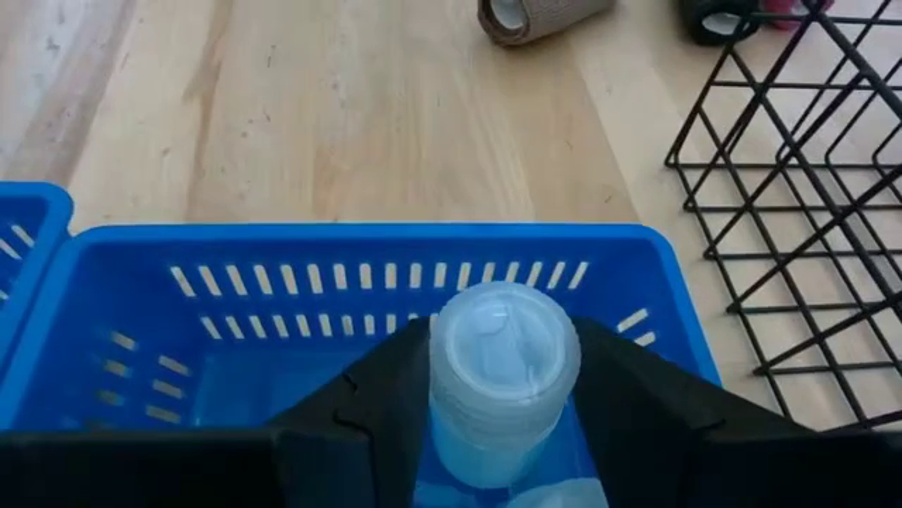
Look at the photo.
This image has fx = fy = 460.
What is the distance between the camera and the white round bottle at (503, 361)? Around 9.6 cm
